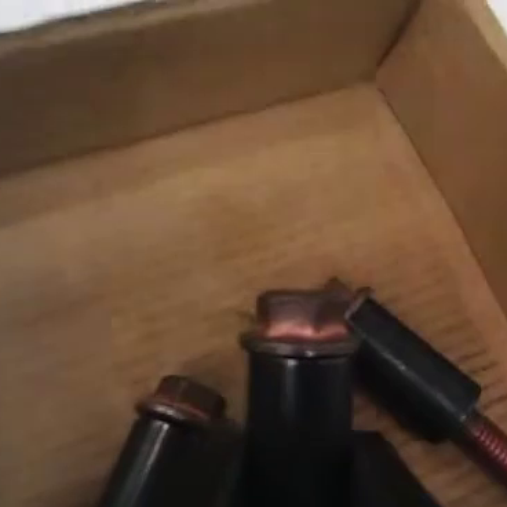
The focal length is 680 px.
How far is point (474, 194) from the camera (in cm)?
16.8
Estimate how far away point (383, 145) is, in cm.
18.4
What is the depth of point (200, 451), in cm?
10.6
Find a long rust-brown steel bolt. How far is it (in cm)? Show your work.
Position in the image: (427, 391)
Edges: (417, 430), (465, 375)
Span in the image = √((465 - 417)² + (430 - 375)²) = 73 px
Real span ≈ 1.6 cm
Depth = focal length × real span / span in the image = 680 × 1.6 / 73 = 14.9 cm
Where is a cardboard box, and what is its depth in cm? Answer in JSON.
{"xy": [81, 193], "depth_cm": 16.3}
